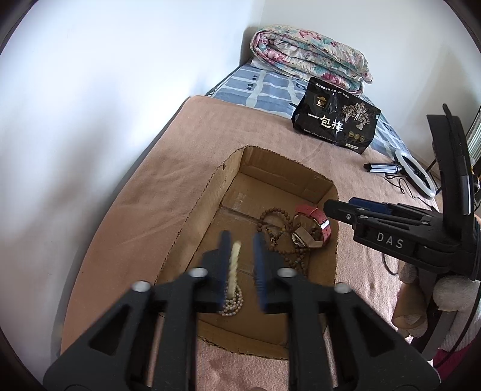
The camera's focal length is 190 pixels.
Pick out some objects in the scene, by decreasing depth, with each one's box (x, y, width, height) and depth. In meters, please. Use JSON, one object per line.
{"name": "floral folded quilt", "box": [250, 25, 122, 69], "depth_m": 0.779}
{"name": "black package bag", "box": [291, 77, 90, 77], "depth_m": 0.408}
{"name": "cardboard box", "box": [156, 146, 182, 213], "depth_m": 0.319}
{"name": "red strap watch", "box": [292, 205, 39, 43], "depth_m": 0.247}
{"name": "brown bead necklace", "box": [257, 208, 63, 68], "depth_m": 0.240}

